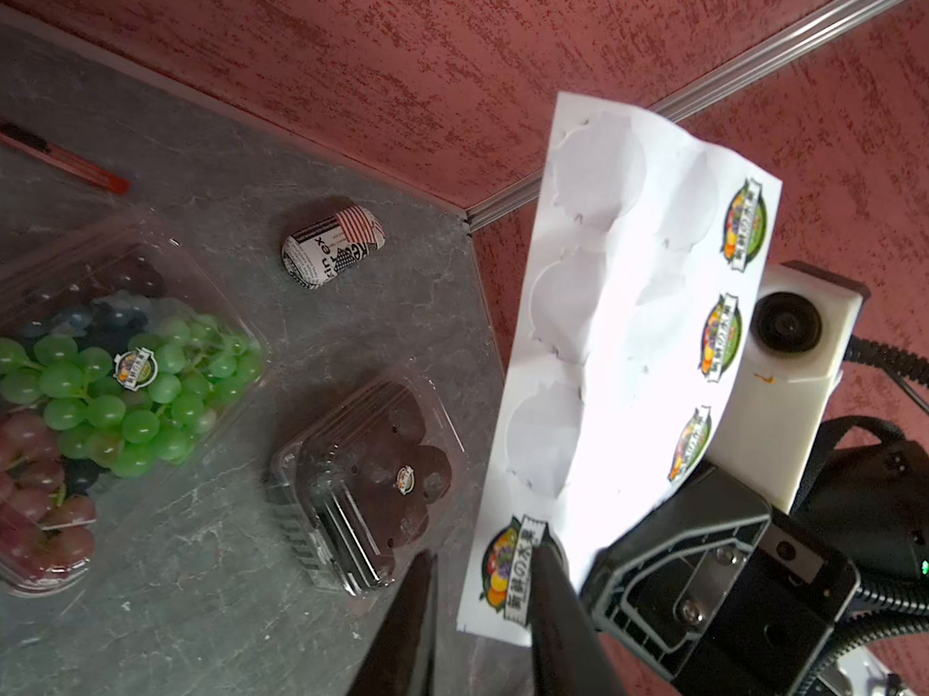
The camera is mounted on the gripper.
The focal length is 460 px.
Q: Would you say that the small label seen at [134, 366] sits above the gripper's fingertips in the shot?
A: Yes.
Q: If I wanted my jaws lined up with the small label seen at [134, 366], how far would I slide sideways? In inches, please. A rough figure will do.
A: Approximately 8 in to the left.
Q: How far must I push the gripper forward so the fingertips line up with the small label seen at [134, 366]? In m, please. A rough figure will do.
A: It's 0.17 m.
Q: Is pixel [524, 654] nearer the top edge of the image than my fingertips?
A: No.
